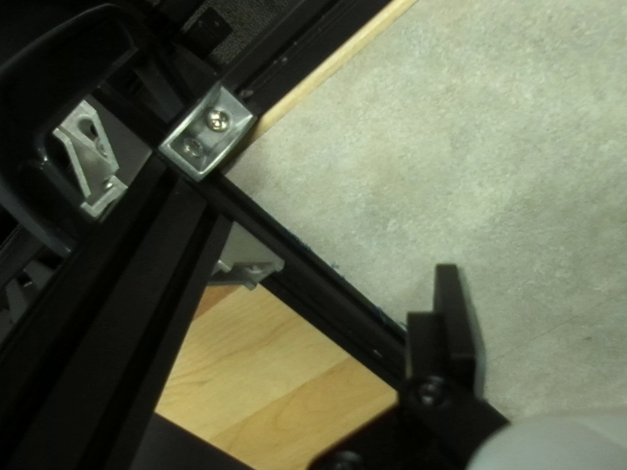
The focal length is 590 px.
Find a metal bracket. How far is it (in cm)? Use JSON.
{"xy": [216, 123], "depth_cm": 23.0}
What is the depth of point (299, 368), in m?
0.327
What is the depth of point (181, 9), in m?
1.063
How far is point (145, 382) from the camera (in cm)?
16.8
